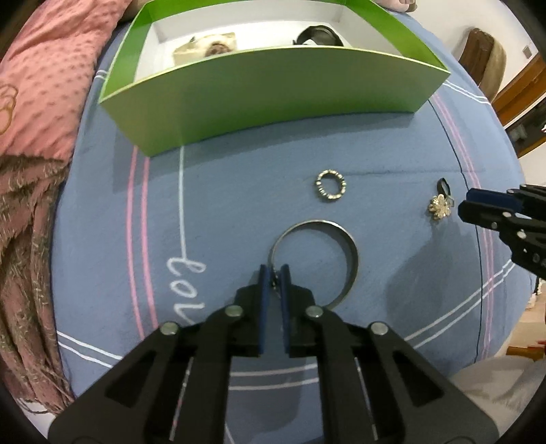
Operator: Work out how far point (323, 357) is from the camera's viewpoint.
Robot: 0.056 metres
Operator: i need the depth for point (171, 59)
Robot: 0.169 metres
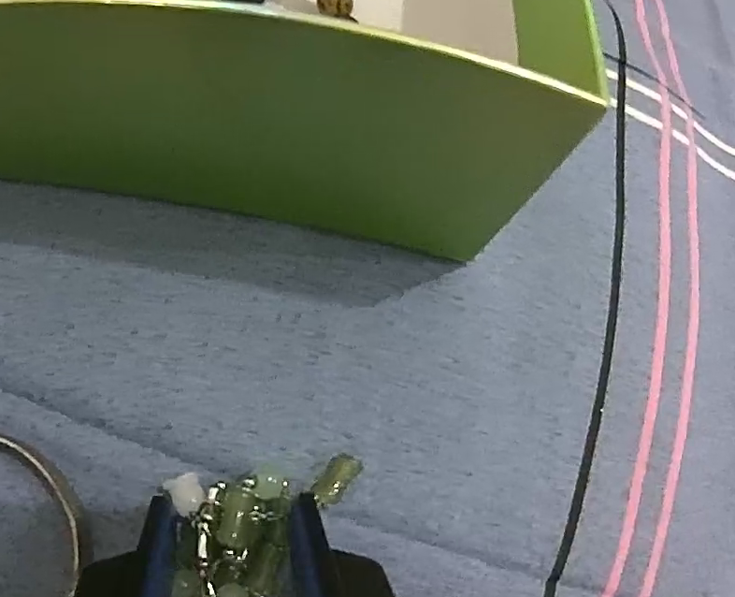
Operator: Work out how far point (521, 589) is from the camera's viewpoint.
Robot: 0.134 metres
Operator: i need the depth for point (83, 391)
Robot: 0.127 metres
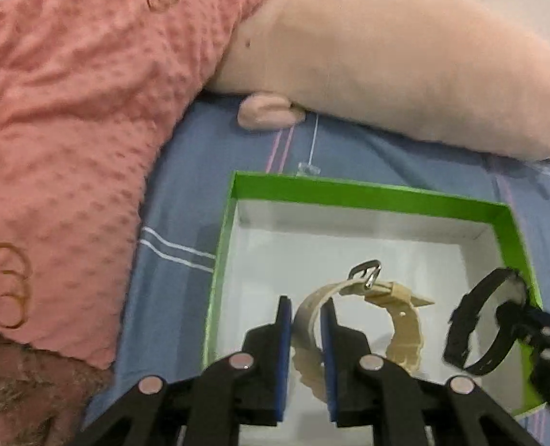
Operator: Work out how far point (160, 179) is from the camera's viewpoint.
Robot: 0.310 metres
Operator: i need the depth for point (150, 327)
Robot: 0.236 metres
